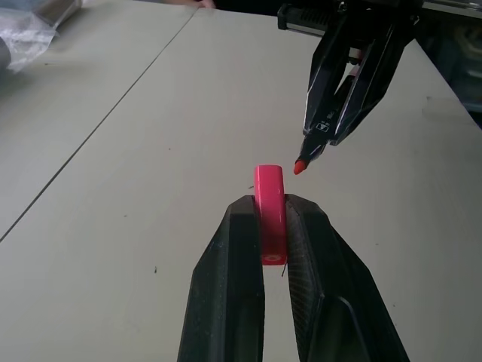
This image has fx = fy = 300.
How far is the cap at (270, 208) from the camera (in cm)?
9.5
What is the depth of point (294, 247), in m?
0.079
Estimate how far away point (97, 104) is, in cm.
29.7
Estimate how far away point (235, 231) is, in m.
0.073
